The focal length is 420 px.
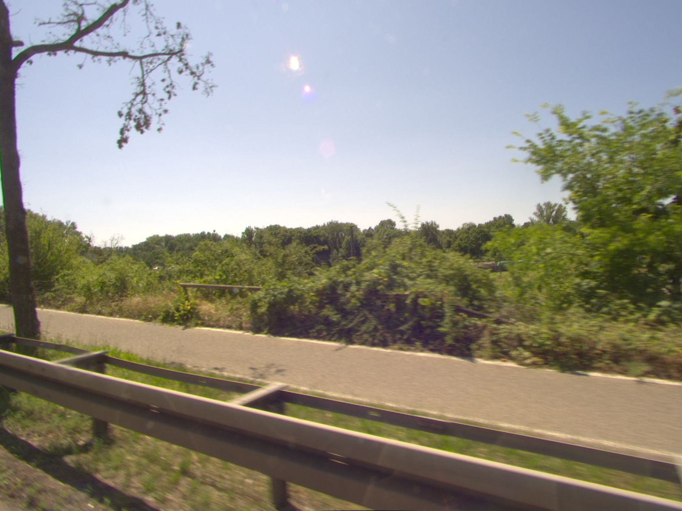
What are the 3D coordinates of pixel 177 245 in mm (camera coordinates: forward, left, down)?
(12222, 4649, -276)

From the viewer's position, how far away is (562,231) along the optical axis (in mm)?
6758

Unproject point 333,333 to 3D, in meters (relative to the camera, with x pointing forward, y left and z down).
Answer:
(6.65, 0.11, 1.19)

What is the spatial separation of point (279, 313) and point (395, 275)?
2284 millimetres

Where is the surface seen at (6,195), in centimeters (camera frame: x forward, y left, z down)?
(568, 431, -74)

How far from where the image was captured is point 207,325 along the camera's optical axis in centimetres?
832

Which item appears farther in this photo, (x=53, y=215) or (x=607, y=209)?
(x=53, y=215)

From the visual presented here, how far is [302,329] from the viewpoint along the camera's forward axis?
7125 mm

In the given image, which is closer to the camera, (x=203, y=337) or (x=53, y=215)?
(x=203, y=337)

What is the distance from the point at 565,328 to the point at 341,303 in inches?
127

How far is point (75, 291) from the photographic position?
1286 centimetres

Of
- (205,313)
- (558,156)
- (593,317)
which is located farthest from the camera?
(205,313)

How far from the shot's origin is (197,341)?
278 inches

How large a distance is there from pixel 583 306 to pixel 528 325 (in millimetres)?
1085

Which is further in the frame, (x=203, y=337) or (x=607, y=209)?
(x=203, y=337)

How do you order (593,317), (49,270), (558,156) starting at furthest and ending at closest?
(49,270) > (558,156) > (593,317)

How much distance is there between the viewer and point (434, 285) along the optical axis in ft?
20.0

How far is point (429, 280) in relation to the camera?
621 cm

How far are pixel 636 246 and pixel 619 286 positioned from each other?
1040mm

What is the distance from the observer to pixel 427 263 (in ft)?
22.2

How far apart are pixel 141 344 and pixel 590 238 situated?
719 centimetres

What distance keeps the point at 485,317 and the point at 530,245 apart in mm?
2221

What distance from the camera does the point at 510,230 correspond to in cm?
659
